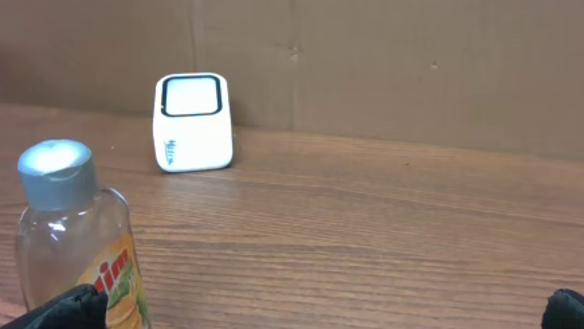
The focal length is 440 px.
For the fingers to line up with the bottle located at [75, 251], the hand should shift 130 millimeters to the left.
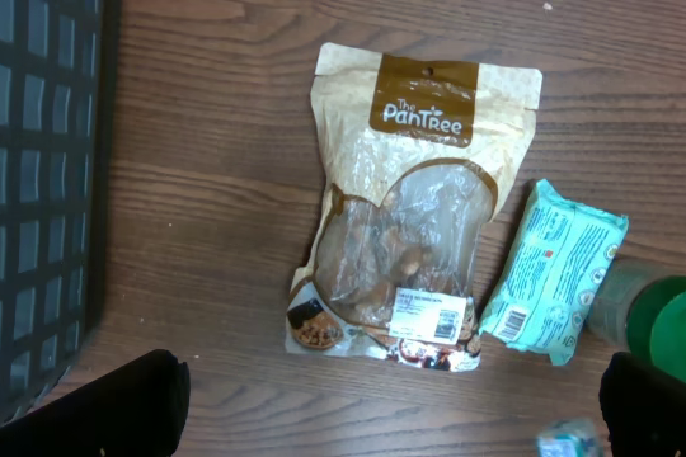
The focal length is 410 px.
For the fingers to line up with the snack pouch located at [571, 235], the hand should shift 134 millimeters to the right.
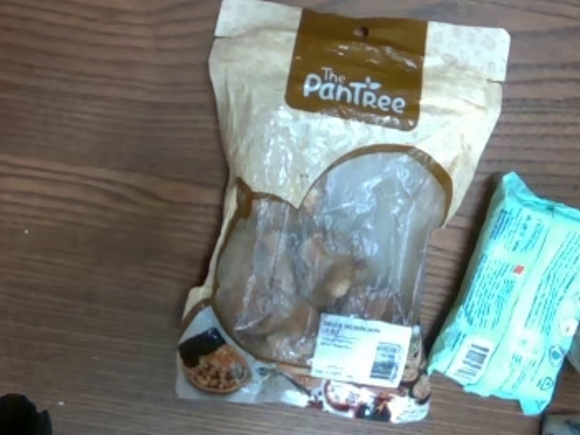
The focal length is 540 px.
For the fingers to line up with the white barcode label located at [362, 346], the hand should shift 33 millimeters to the right.
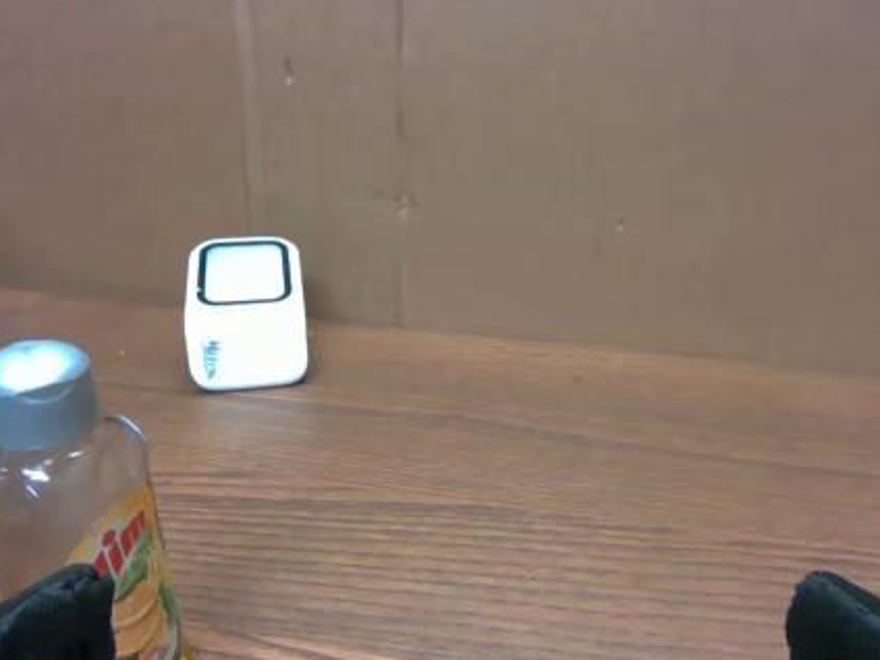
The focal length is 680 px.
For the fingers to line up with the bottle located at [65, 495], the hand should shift 129 millimeters to the left.
